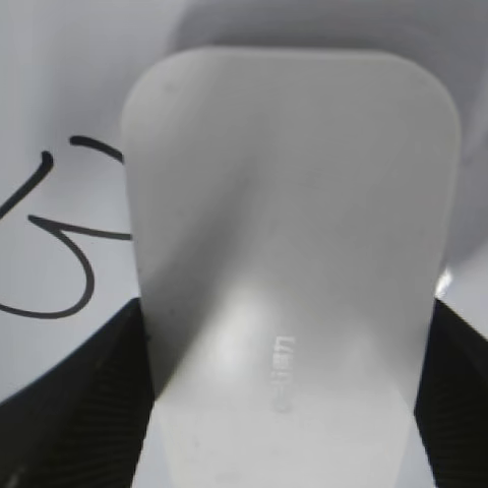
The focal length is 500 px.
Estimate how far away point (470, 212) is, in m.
0.126
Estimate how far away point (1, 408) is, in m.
0.075
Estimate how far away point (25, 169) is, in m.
0.124
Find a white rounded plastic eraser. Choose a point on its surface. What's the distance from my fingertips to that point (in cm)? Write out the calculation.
Where the fingertips would meet: pixel (282, 330), depth ≈ 12.1 cm
White rounded plastic eraser: pixel (292, 173), depth ≈ 9.4 cm
Forward = object depth - fingertip depth = 9.4 - 12.1 = -2.7 cm
Right of the fingertips ≈ 0.2 cm
Down from the fingertips ≈ -3.5 cm
Straight-line distance = √(forward² + right² + down²) = √((-2.7)² + 0.2² + (-3.5)²) = 4.4 cm
